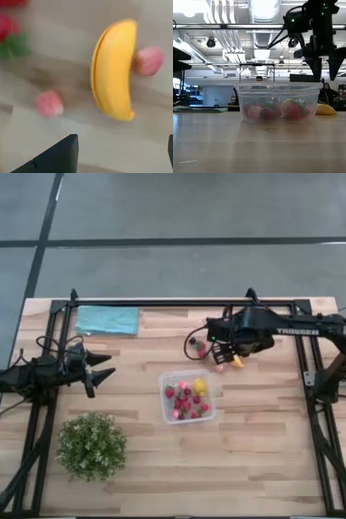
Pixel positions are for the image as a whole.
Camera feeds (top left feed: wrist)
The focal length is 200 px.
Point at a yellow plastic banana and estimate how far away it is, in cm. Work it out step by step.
Position in the image: (114, 69)
Edge pixels: (111, 118), (114, 23)
Span in the image = √((114 - 111)² + (118 - 23)²) = 95 px
Actual span ≈ 8.6 cm
Distance = focal length × actual span / span in the image = 200 × 8.6 / 95 = 18.1 cm
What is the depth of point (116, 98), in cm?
18.1
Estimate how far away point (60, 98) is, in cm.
20.4
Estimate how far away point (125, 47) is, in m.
0.173
